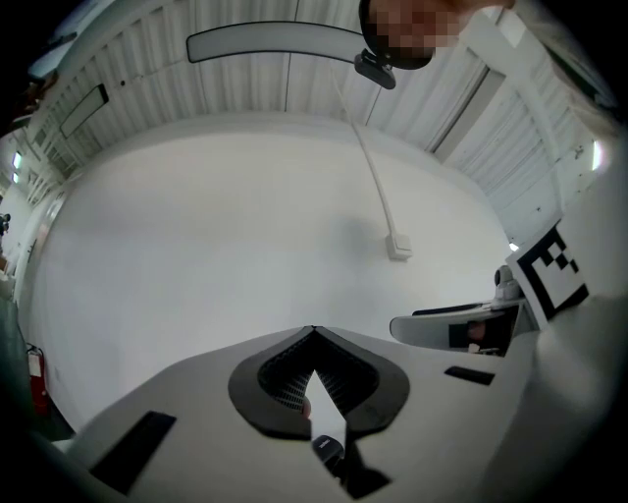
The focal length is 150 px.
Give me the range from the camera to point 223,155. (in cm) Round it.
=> 60
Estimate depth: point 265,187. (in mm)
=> 541
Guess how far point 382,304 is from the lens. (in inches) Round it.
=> 17
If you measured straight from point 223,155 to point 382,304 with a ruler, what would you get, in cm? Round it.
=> 95
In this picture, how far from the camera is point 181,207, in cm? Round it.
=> 45
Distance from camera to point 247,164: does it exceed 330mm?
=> Yes
